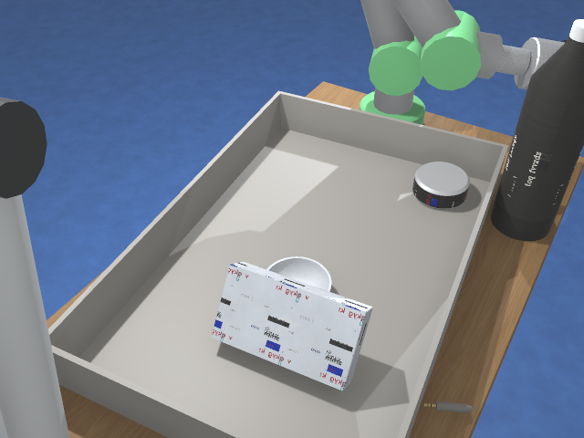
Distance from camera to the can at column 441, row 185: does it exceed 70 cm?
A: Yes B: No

A: Yes

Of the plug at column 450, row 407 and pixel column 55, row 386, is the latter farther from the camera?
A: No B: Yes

A: No

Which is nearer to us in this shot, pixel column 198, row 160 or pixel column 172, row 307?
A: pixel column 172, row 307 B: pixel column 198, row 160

A: pixel column 172, row 307

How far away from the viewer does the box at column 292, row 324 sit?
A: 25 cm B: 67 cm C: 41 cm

B: 67 cm

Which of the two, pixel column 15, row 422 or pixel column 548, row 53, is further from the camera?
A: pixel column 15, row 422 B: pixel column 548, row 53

B: pixel column 548, row 53

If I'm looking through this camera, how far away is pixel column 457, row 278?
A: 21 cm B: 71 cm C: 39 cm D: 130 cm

B: 71 cm

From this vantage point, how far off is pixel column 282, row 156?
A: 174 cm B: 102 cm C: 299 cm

B: 102 cm

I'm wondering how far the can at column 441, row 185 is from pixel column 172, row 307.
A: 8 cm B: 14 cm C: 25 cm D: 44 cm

D: 44 cm

